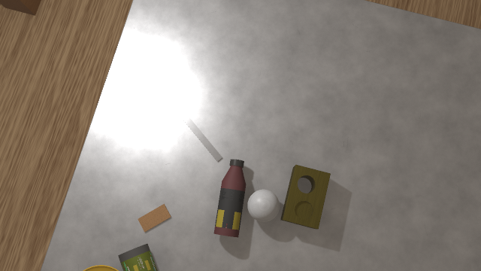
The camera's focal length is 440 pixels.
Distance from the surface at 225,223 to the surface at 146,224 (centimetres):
17.4
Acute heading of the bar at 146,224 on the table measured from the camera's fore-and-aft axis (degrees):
59
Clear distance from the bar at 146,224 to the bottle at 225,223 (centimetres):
9.9
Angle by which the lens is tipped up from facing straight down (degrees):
11
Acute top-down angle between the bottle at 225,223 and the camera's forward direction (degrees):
8
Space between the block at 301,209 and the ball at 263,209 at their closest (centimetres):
1.0
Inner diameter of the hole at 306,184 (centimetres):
3.7
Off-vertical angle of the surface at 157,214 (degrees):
90
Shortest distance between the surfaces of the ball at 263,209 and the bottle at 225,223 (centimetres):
0.9
